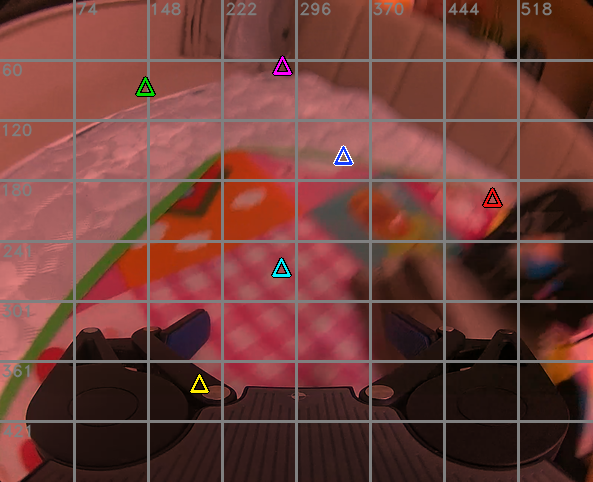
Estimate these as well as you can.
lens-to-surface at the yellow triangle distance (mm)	63
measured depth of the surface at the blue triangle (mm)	393
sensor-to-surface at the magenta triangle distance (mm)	1123
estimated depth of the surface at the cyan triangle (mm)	225
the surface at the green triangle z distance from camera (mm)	781
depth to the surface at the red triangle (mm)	444
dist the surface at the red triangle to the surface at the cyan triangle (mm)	468
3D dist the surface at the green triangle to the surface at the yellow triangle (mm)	1086
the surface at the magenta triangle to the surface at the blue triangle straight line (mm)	1034
